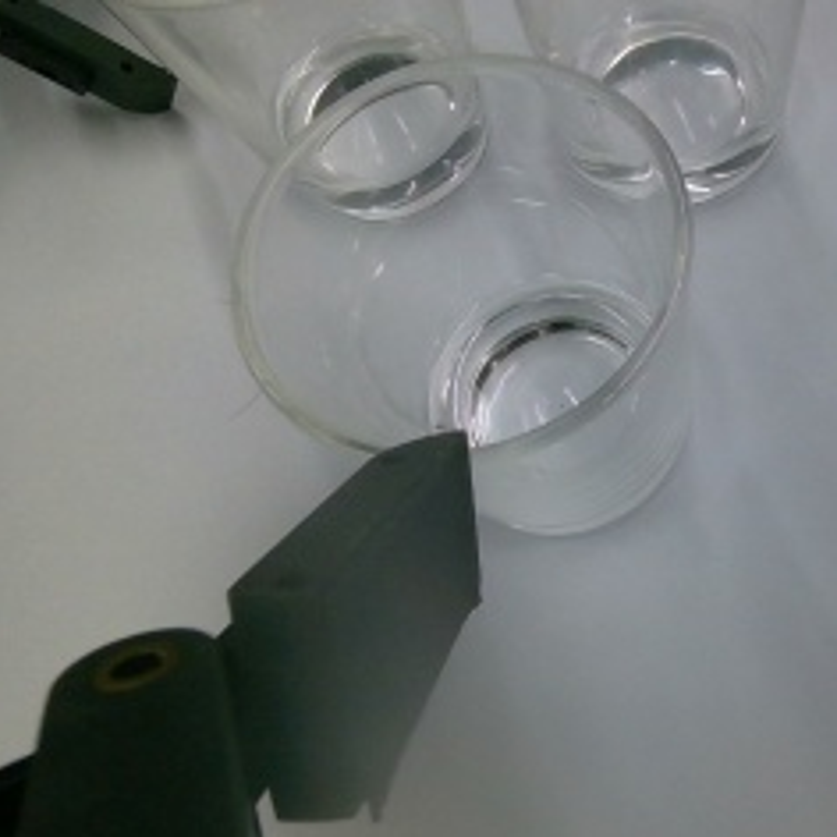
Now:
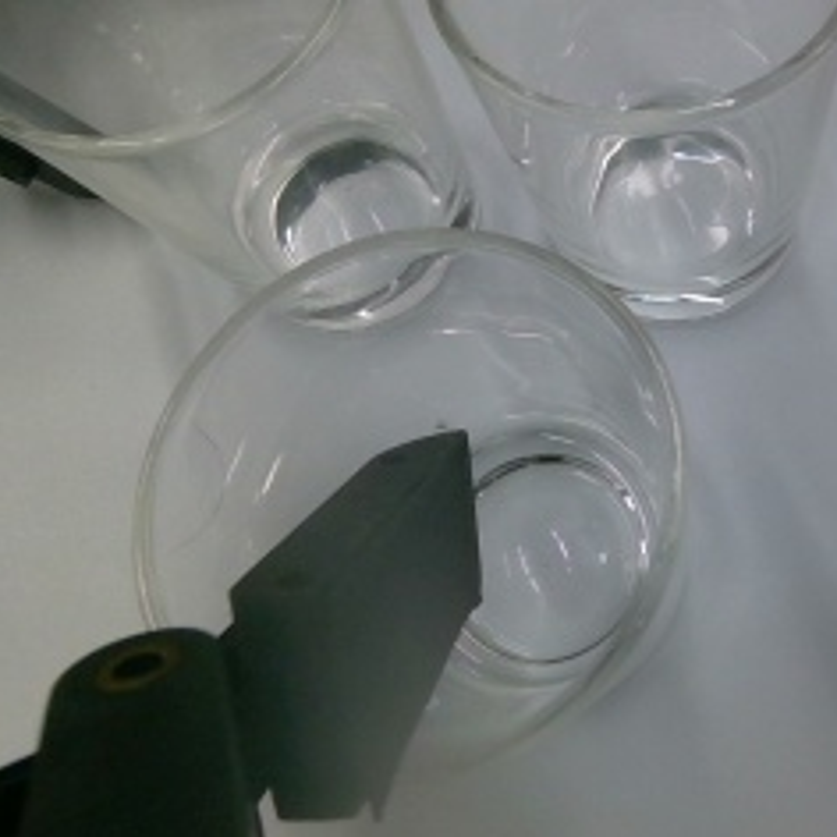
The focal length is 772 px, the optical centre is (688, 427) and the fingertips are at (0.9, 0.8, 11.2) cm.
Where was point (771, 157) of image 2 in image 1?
[758, 60]
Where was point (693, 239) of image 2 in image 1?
[688, 136]
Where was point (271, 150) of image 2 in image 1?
[310, 59]
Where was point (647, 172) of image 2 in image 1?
[648, 77]
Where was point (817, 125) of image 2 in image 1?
[798, 26]
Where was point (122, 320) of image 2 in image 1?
[169, 220]
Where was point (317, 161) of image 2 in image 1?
[351, 71]
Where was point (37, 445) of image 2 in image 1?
[95, 331]
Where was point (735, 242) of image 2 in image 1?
[727, 138]
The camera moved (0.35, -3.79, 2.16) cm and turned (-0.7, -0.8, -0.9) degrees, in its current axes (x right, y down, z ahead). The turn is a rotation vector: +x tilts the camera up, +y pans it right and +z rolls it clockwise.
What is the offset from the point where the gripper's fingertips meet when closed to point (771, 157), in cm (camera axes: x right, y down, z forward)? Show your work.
Same point in image 1: (758, 60)
Lens distortion: small
Corrected for the turn = (758, 60) rotated by (0.7, 0.8, 0.9) degrees = (775, 49)
Disparity in y = 49 - 157 = -108 px
Pixels from centre = 49 - 427 = -378 px
Depth = (focal length * move down - pixels from centre * move ahead) / disparity = (772 * (-3.79) - (-378) * 2.16) / (-108) = (-2925.88 - (-816.48)) / (-108) = -2109.4 / (-108) = 19.5 cm
Right of the camera = (x - centre x) * depth / focal length = (771 - 688) * 19.5 / 772 = 2.1 cm
Down from the camera = (y - centre y) * depth / focal length = (157 - 427) * 19.5 / 772 = -6.8 cm
Offset = (right, down, depth) - fingertips = (2.1, -6.8, 19.5) - (0.9, 0.8, 11.2) = (1.2, -7.6, 8.3) cm
Between the fingers? no
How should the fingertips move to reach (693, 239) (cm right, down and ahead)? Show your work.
Same point in image 1: (688, 136)
Lens distortion: small
Corrected for the turn = (688, 136) rotated by (0.7, 0.8, 0.9) degrees = (703, 125)
Disparity in y = 125 - 239 = -114 px
Pixels from centre = 125 - 427 = -302 px
Depth = (focal length * move down - pixels from centre * move ahead) / disparity = (772 * (-3.79) - (-302) * 2.16) / (-114) = (-2925.88 - (-652.32)) / (-114) = -2273.56 / (-114) = 19.9 cm
Right of the camera = (x - centre x) * depth / focal length = (693 - 688) * 19.9 / 772 = 0.1 cm
Down from the camera = (y - centre y) * depth / focal length = (239 - 427) * 19.9 / 772 = -4.8 cm
Offset = (right, down, depth) - fingertips = (0.1, -4.8, 19.9) - (0.9, 0.8, 11.2) = (-0.8, -5.6, 8.7) cm
Between the fingers? no
